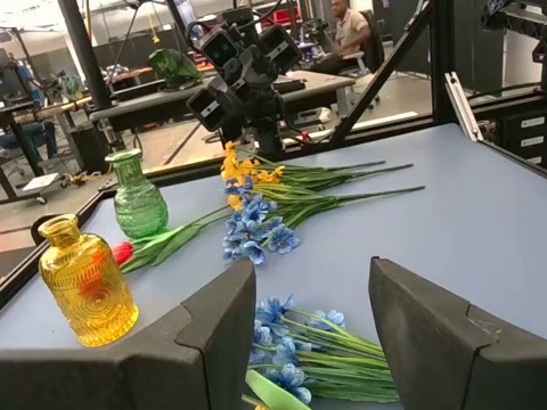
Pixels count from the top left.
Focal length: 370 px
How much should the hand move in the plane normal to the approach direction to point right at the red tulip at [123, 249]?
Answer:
0.222 metres left; 0.166 metres down
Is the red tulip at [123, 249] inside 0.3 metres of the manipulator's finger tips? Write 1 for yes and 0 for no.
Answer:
0
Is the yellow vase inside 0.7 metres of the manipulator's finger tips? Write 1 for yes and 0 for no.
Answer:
1
